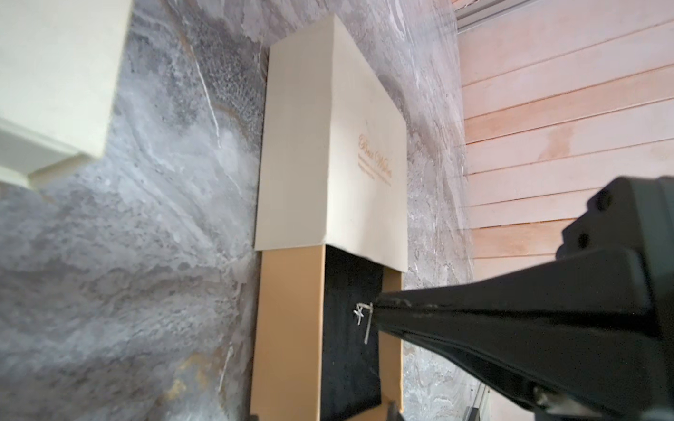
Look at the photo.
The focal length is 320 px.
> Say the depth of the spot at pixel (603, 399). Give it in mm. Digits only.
85
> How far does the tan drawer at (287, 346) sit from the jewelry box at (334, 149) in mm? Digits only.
70
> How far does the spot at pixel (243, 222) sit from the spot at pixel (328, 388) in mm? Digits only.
75
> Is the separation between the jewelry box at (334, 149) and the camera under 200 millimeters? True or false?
true
